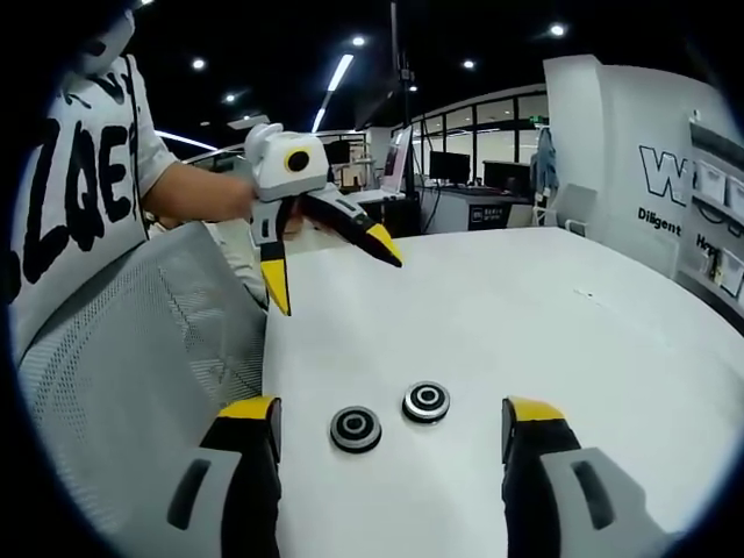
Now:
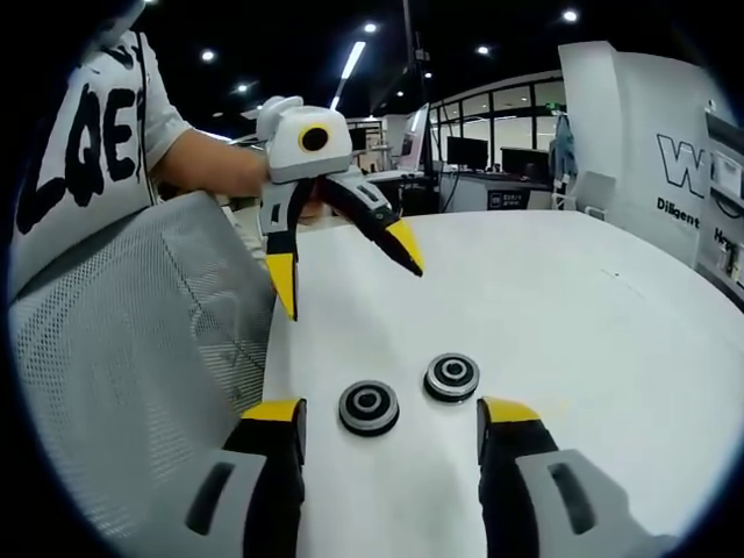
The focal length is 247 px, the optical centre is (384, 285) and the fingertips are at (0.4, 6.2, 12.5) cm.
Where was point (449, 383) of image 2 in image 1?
[423, 407]
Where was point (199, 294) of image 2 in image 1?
[190, 314]
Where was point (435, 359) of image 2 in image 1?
[411, 387]
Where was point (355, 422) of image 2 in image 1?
[344, 441]
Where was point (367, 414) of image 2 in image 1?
[355, 435]
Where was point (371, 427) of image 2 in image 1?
[358, 445]
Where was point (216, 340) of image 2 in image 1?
[205, 355]
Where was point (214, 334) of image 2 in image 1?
[203, 349]
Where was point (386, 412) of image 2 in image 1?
[370, 433]
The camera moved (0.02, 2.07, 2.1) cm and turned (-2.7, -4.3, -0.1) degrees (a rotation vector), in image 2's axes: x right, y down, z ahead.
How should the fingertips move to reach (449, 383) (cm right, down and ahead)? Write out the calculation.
Same point in image 1: (423, 407)
Lens distortion: too large to triangulate
Depth: about 17.1 cm
Right of the camera: about 4.9 cm
Down from the camera: about 7.4 cm
From the fingertips = (right, down, depth) - fingertips = (4.9, 7.4, 17.1) - (0.4, 6.2, 12.5) = (4.5, 1.2, 4.6) cm
Between the fingers? no
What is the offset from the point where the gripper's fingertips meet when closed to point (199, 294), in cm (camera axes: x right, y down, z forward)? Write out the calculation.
Same point in image 1: (190, 314)
Lens distortion: too large to triangulate
Depth: about 20.7 cm
Right of the camera: about -19.6 cm
Down from the camera: about 1.0 cm
From the fingertips = (right, down, depth) - fingertips = (-19.6, 1.0, 20.7) - (0.4, 6.2, 12.5) = (-20.0, -5.2, 8.2) cm
Between the fingers? no
